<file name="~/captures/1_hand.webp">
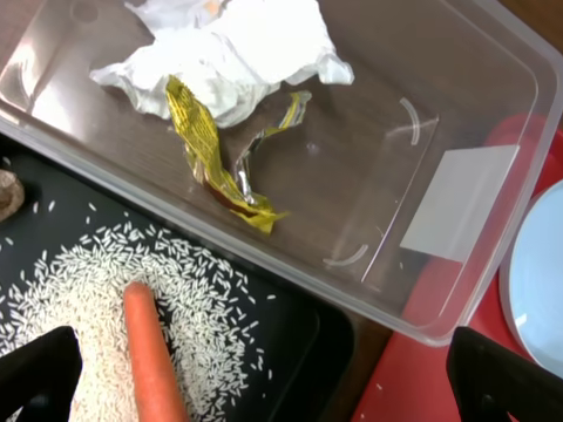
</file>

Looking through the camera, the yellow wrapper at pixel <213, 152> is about 8.8 inches away.
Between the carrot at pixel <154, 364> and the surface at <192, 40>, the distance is 7.9 inches.
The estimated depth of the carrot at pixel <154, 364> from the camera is 9.2 inches.
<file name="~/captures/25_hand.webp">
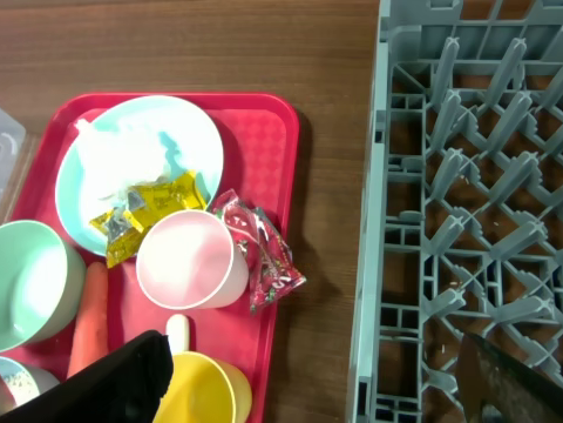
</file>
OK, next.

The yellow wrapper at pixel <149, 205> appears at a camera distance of 13.6 inches.
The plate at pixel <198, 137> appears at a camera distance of 16.8 inches.
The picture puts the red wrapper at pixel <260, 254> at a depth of 13.0 inches.
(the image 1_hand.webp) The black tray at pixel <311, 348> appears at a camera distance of 11.3 inches.
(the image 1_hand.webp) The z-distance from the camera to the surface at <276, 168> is 11.1 inches.
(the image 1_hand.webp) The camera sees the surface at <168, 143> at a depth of 10.2 inches.
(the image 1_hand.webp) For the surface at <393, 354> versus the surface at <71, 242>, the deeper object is the surface at <393, 354>.
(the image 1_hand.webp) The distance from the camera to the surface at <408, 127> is 12.3 inches.
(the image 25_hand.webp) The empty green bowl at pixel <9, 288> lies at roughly 15.9 inches from the camera.
